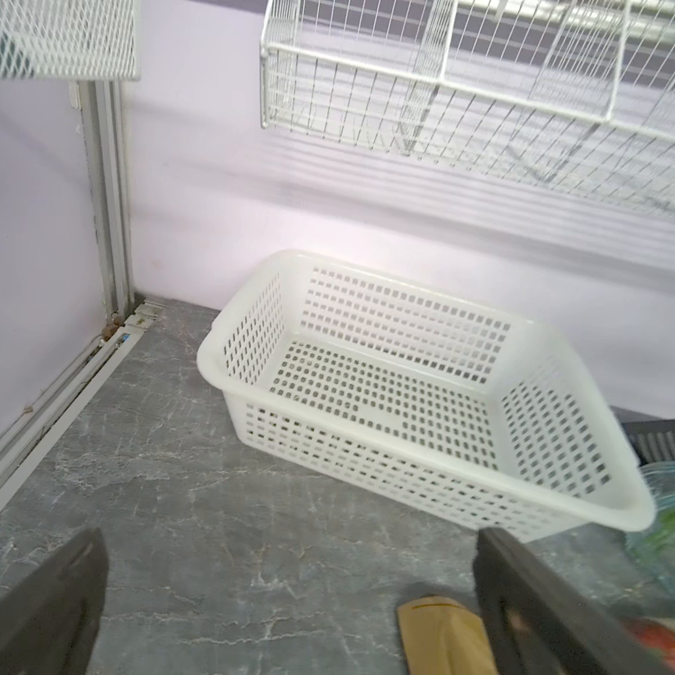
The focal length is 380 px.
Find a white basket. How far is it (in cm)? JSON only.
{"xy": [402, 387], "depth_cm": 49.0}
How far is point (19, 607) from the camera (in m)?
0.072
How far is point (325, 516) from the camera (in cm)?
33.5
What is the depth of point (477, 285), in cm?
49.4
